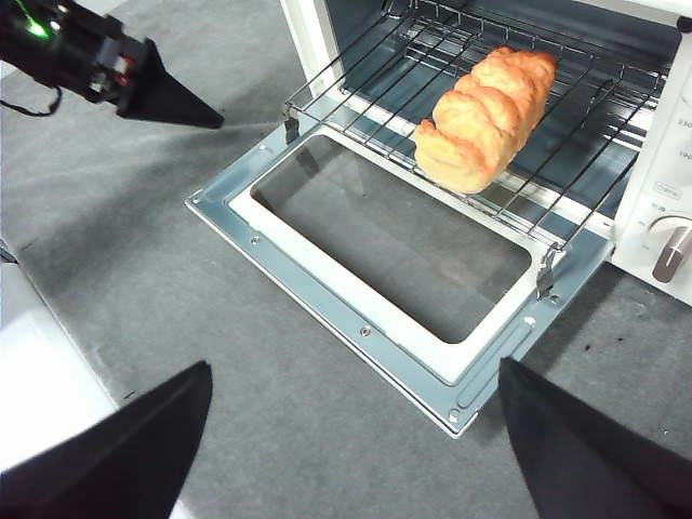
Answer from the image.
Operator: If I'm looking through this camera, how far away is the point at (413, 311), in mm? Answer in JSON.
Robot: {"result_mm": 372}
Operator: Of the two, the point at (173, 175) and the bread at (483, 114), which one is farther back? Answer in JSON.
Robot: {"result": "point at (173, 175)"}
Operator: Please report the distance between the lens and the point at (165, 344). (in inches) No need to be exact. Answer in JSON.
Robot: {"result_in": 16}
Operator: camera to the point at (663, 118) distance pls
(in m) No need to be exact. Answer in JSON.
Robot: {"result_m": 0.23}
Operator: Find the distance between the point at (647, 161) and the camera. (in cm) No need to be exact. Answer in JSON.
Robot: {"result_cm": 25}
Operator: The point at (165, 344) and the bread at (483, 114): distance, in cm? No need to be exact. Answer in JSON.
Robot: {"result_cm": 30}
